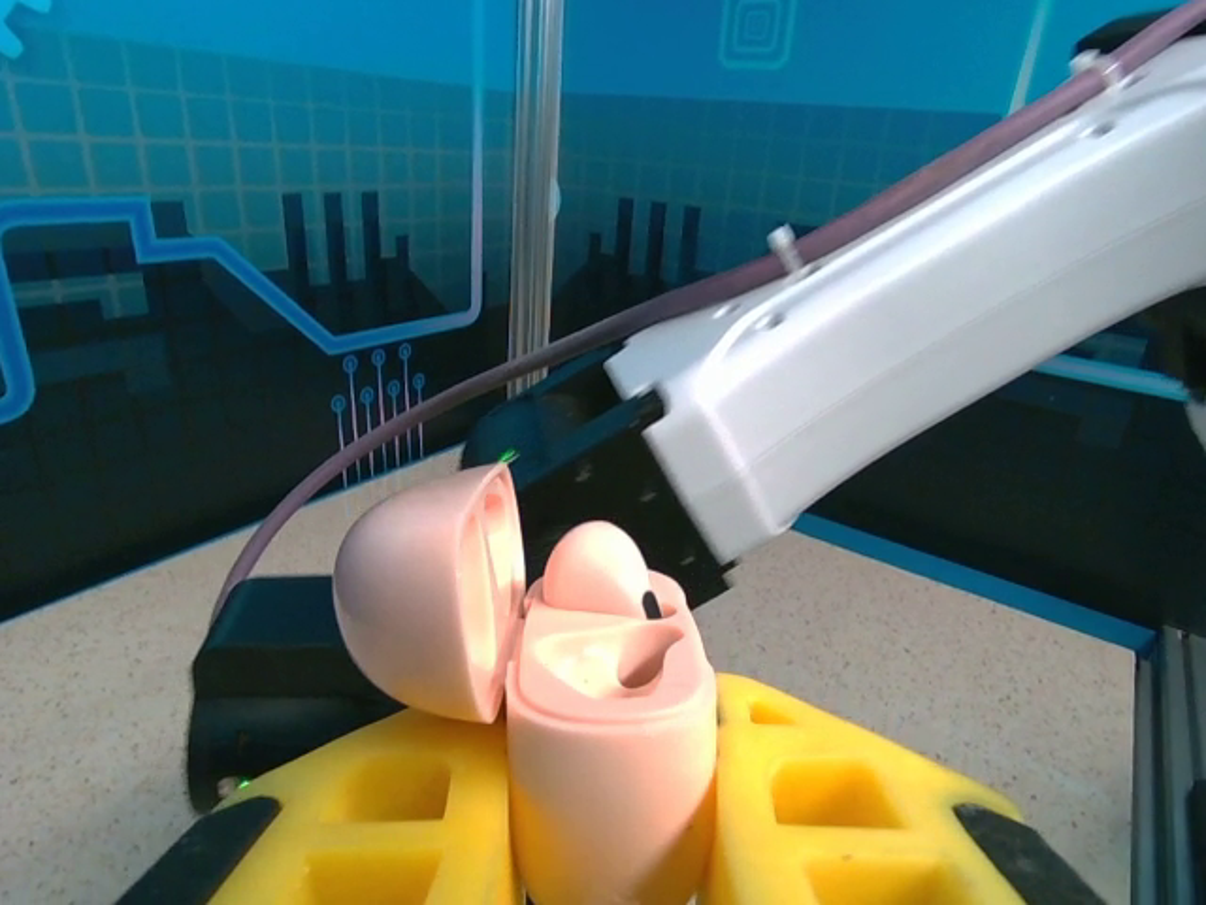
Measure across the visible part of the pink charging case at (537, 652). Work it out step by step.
Actual span ≈ 4.5 cm
Opposite edges: (414, 487), (703, 874)
Apparent span = √((703 - 414)² + (874 - 487)²) = 483 px
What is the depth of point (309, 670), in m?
0.20
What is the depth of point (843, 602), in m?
0.64
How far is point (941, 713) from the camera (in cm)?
52.0
